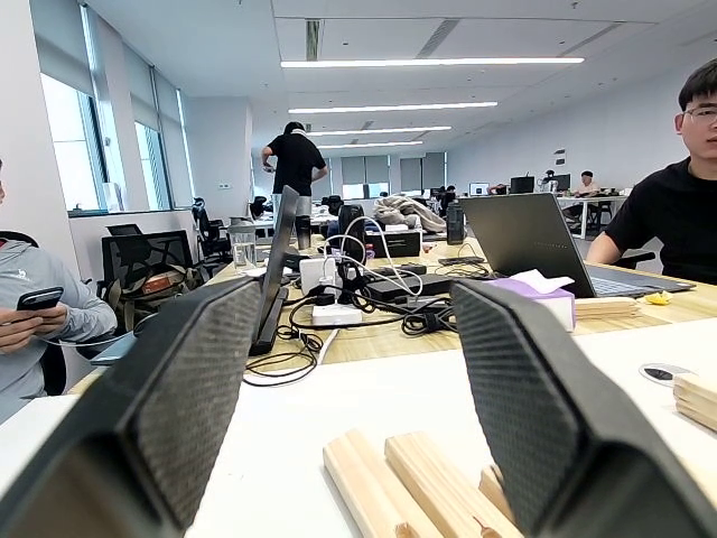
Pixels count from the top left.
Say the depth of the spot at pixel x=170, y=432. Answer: 2.3 inches
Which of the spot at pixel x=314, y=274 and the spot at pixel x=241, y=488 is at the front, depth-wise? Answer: the spot at pixel x=241, y=488
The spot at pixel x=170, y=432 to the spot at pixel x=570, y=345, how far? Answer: 2.9 inches
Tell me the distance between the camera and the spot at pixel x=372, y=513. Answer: 8.6 inches
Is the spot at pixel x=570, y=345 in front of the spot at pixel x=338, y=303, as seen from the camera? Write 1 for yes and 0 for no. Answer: 1
